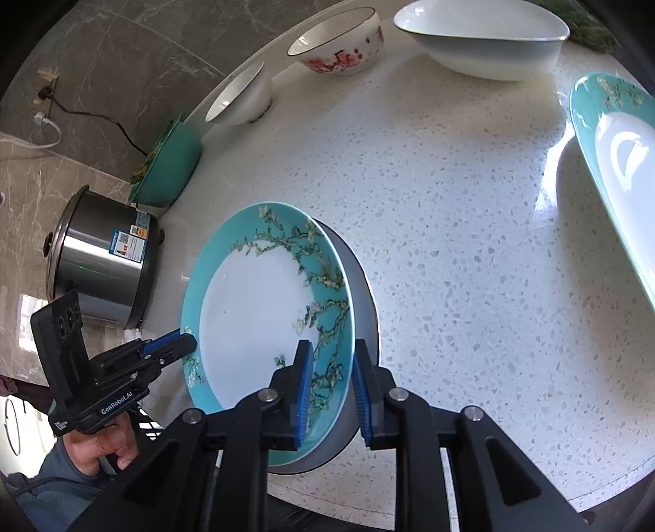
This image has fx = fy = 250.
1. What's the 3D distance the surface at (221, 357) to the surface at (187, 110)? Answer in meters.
0.518 m
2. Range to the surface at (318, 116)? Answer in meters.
0.240 m
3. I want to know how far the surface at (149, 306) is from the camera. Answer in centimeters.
37.7 cm
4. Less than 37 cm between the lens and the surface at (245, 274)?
yes
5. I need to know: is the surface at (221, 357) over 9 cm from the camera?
yes
